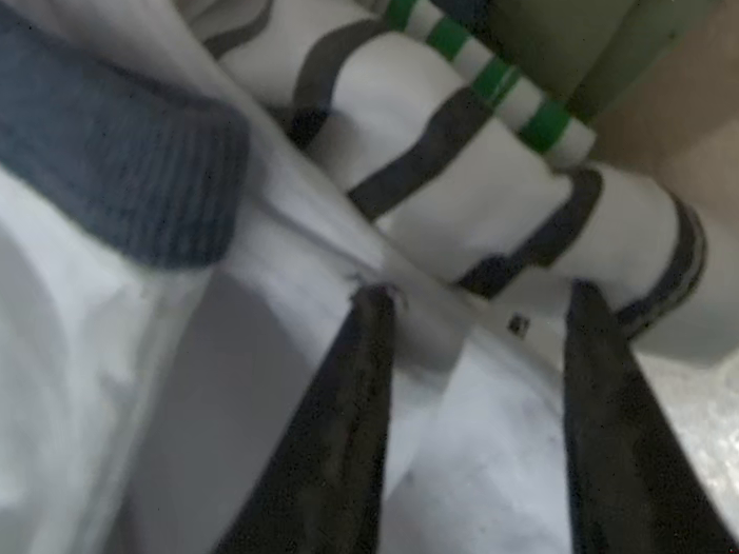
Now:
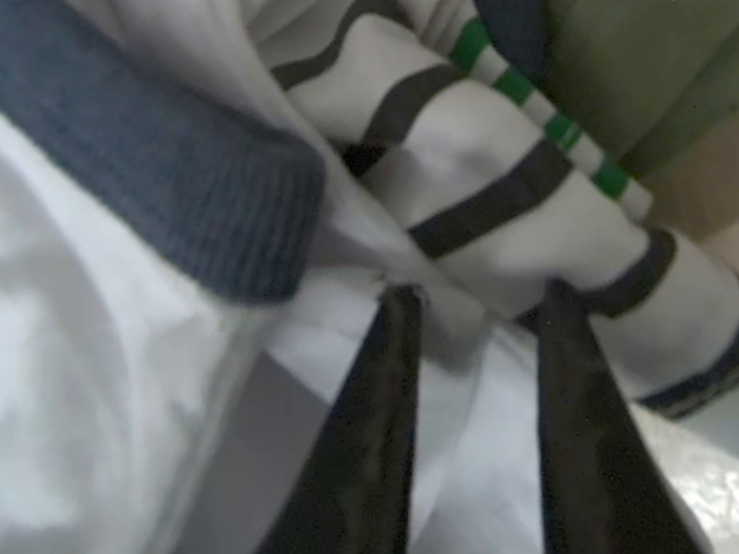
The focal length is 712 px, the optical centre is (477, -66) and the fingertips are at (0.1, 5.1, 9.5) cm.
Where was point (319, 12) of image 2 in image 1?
out of view
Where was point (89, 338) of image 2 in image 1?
[29, 321]
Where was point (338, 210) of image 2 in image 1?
[272, 175]
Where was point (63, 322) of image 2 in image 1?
[4, 308]
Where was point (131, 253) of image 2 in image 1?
[61, 232]
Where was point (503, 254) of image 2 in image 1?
[433, 208]
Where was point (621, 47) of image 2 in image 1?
out of view
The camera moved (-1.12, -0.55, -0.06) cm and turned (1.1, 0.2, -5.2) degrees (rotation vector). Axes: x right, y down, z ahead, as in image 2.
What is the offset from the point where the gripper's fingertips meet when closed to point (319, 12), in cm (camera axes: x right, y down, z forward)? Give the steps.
In image 1: out of view, so can't triangulate
Depth ≈ 10.9 cm
Right of the camera = (x - centre x) · depth / focal length = (319 - 477) · 10.9 / 712 = -2.4 cm
Down from the camera = (y - centre y) · depth / focal length = (12 - (-66)) · 10.9 / 712 = 1.2 cm
From the fingertips = (right, down, depth) - fingertips = (-2.4, 1.2, 10.9) - (0.1, 5.1, 9.5) = (-2.5, -3.9, 1.4) cm
Between the fingers? no
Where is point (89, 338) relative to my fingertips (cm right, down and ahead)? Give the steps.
In image 1: (29, 321)
Lens distortion: small
Corrected for the turn = (29, 321) rotated by (-1.1, -0.2, 5.2) degrees = (-13, 297)
Disparity in x = -13 - 89 = -102 px
Pixels from centre = -13 - 477 = -490 px
Depth = (focal length · move right - pixels from centre · move ahead) / disparity = (712 · (-1.12) - (-490) · (-0.06)) / (-102) = (-797.44 - 29.4) / (-102) = -826.84 / (-102) = 8.1 cm
Right of the camera ≈ -4.4 cm
Down from the camera ≈ 4.3 cm
From the fingertips = (right, down, depth) - fingertips = (-4.4, 4.3, 8.1) - (0.1, 5.1, 9.5) = (-4.5, -0.8, -1.4) cm
Between the fingers? maybe
